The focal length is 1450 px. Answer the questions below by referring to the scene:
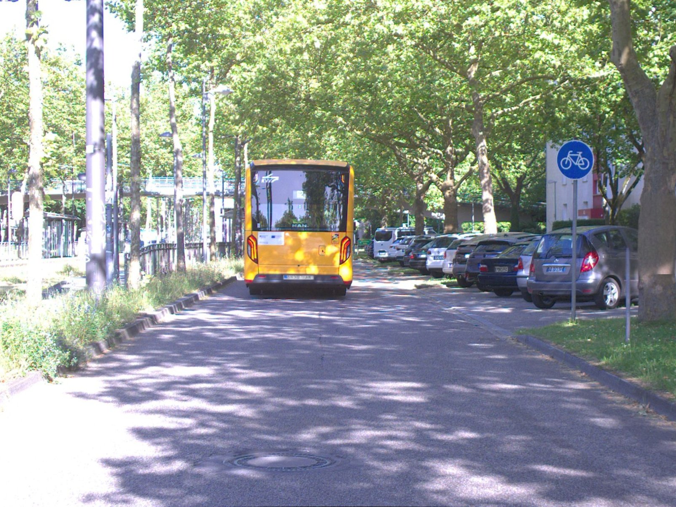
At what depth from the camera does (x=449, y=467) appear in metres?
9.21

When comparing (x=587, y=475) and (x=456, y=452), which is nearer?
(x=587, y=475)

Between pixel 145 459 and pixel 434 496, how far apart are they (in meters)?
2.23

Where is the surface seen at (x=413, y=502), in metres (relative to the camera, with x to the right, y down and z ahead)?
(0.43, 1.40, 8.19)

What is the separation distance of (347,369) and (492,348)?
3318 mm

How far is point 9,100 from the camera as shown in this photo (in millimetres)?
65595

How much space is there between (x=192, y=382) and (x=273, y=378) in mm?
932

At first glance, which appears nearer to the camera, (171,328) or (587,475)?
(587,475)

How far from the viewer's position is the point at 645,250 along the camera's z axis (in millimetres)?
16435

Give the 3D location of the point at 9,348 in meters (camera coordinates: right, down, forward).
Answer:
(-3.09, 0.89, 13.62)

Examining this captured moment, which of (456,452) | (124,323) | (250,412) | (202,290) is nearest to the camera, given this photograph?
(456,452)

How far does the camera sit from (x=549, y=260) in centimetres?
2811

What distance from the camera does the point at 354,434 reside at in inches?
425

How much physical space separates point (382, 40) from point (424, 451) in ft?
118

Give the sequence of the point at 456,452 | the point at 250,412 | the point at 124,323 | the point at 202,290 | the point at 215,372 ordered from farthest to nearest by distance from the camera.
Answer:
the point at 202,290, the point at 124,323, the point at 215,372, the point at 250,412, the point at 456,452

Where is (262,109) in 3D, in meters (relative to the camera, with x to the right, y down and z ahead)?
(-2.97, -5.58, 56.45)

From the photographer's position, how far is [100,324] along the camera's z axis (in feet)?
60.1

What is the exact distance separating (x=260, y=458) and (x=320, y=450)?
25.0 inches

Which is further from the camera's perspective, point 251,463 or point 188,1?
point 188,1

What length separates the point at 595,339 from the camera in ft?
56.6

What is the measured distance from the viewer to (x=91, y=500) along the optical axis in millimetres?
8087

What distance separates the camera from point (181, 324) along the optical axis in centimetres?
2266

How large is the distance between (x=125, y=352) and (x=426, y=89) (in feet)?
131
